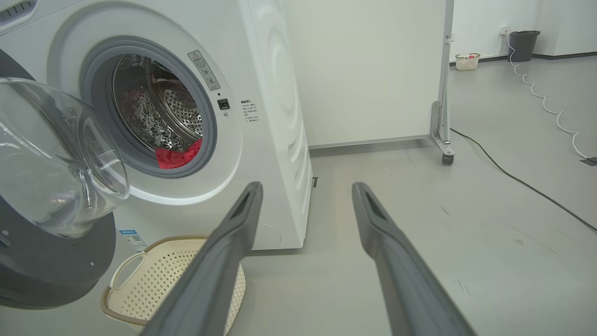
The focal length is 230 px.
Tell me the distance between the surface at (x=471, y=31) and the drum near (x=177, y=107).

100.1 inches

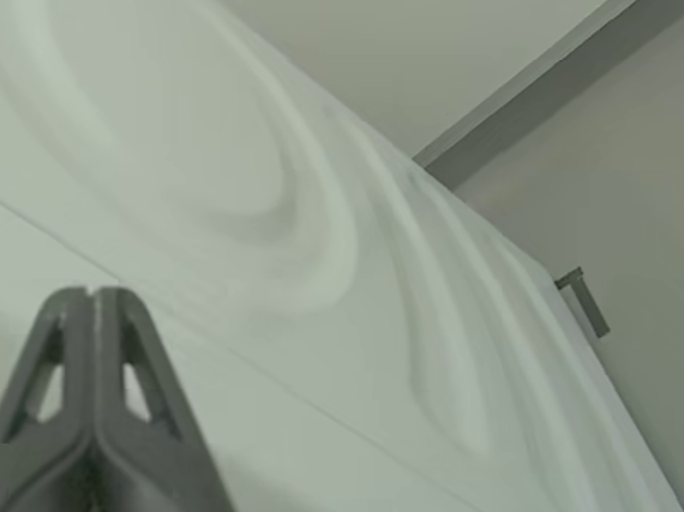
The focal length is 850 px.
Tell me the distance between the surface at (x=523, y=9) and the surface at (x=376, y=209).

14.5 inches

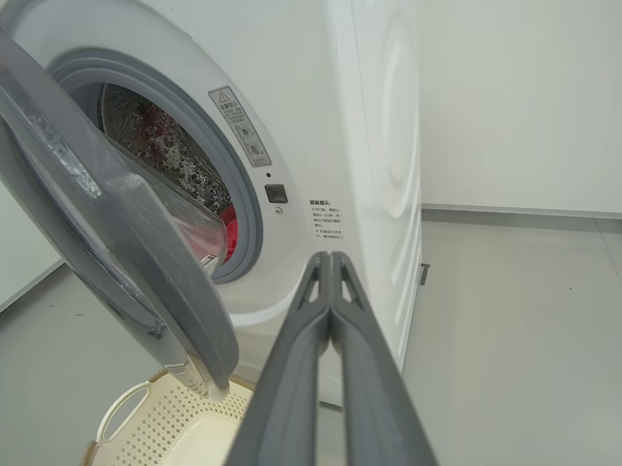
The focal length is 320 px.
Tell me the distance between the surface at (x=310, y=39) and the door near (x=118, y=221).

6.7 inches

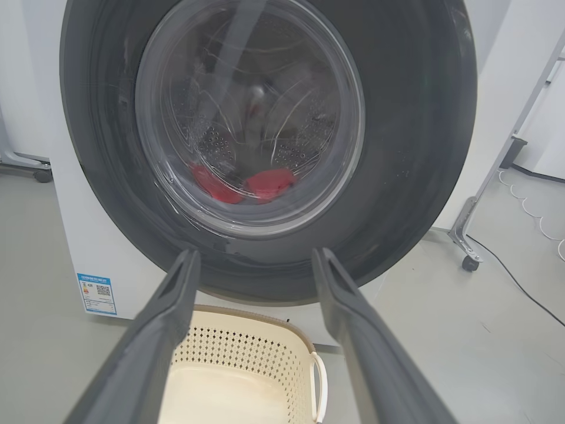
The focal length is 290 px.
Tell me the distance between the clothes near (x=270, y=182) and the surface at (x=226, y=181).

2.8 inches

